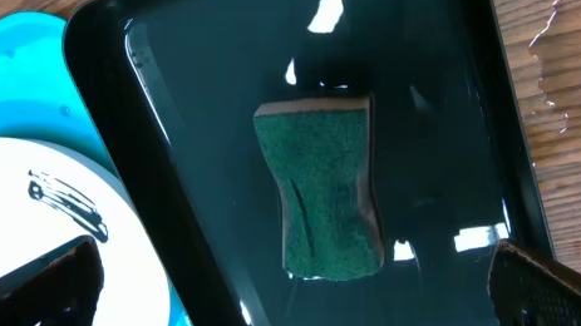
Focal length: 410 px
How far is the green sponge at x=316, y=187 in front of your fingers, counting only the direction they point? Tell me briefly.
Estimated 92 mm.
do i go right to grab the green sponge at x=316, y=187?
yes
